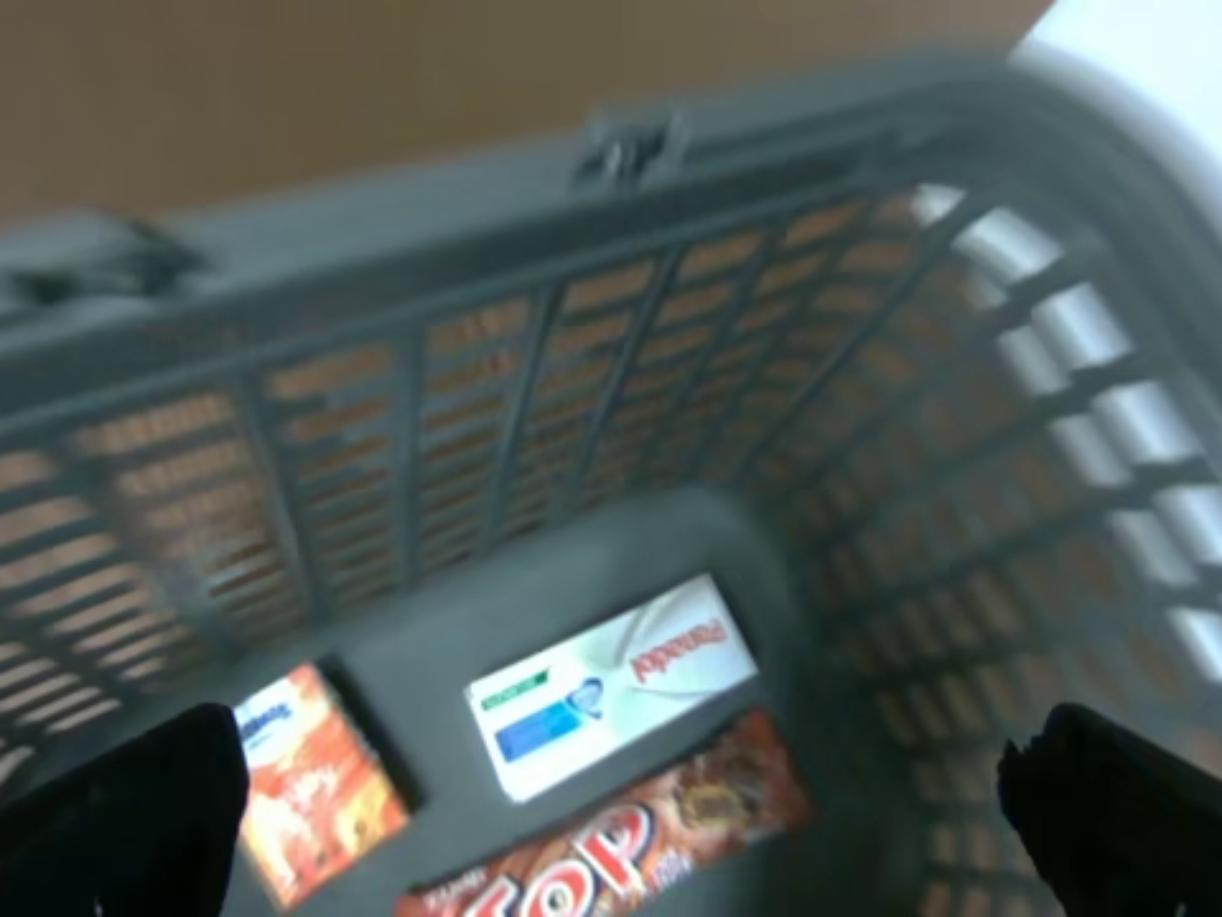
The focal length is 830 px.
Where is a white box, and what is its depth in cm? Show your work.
Location: (599, 689)
Endpoints: (487, 746), (733, 623)
Apparent size = √((733 − 487)² + (746 − 623)²) = 275 px
Real size ≈ 12.5 cm
Distance from the camera = focal length × real size ÷ apparent size = 830 × 12.5 ÷ 275 = 37.7 cm
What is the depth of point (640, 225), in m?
0.195
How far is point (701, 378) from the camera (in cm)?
30.6
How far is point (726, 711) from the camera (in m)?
0.394
